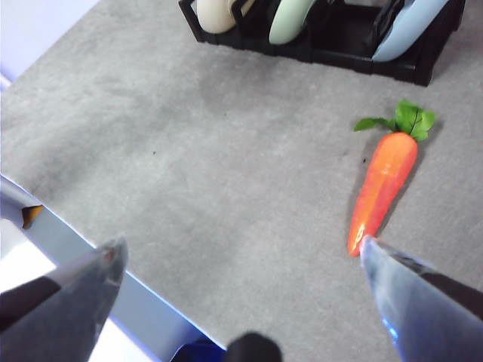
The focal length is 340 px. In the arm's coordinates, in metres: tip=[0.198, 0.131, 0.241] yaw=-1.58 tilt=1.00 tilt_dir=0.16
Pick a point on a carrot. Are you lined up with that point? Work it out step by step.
Carrot: at (384, 182)
Going straight down, the gripper lands at: (309, 347)
Error right in the image ≈ 0.095 m
Error up in the image ≈ 0.145 m
Image right, in the arm's axes = (cos(yaw), sin(yaw)) = (cos(-1.58), sin(-1.58)) = (-0.009, -1.000)
Image up, in the arm's axes = (-sin(yaw), cos(yaw)) = (1.000, -0.009)
Move = error right · image right + error up · image up = 0.095 · (-0.009, -1.000) + 0.145 · (1.000, -0.009) = (0.144, -0.096) m
Target = tip + move = (0.198, 0.131) + (0.144, -0.096) = (0.342, 0.035) m
Distance to move = √(0.144² + (-0.096)²) = 0.173 m
Lined up (within 0.02 m)? 0.173 ≥ 0.02, so no
